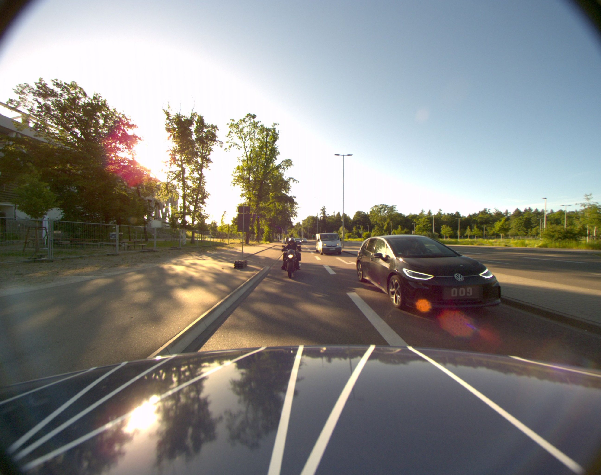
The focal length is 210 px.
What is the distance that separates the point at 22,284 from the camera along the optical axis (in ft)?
20.5

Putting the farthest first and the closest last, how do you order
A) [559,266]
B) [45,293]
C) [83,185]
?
[83,185] > [559,266] > [45,293]

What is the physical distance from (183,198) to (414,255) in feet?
98.5

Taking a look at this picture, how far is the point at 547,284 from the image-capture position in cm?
654

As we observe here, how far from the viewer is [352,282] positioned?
771 centimetres

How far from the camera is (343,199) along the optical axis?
27500 millimetres

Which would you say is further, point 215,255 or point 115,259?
point 215,255

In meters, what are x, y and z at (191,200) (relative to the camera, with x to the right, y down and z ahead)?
(-15.82, -5.67, 30.19)

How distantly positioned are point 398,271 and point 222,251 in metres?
18.9

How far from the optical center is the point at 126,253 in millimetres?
16354

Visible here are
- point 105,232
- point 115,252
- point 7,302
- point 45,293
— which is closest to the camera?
point 7,302

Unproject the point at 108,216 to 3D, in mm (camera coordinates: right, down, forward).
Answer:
(-24076, -2859, 26357)

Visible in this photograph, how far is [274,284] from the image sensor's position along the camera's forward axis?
7879 mm

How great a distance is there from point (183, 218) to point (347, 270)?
85.3 ft

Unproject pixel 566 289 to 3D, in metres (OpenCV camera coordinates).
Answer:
(7.49, 1.40, 5.98)

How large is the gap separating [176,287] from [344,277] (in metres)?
6.10

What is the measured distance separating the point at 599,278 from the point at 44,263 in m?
22.4

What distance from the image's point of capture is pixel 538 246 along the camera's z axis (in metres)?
22.3

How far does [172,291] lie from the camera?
19.9ft

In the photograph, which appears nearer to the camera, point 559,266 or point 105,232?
point 559,266

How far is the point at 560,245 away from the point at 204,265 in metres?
31.9

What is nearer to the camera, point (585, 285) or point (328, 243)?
point (585, 285)

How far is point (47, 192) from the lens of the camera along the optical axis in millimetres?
13169
